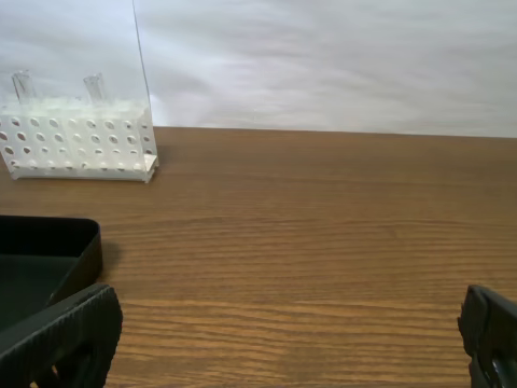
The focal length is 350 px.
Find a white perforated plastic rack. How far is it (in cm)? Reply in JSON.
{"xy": [67, 138], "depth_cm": 43.1}
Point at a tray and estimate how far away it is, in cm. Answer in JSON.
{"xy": [24, 260], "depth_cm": 33.4}
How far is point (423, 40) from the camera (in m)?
0.54
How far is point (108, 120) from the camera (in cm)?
41.7
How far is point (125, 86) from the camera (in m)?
0.58
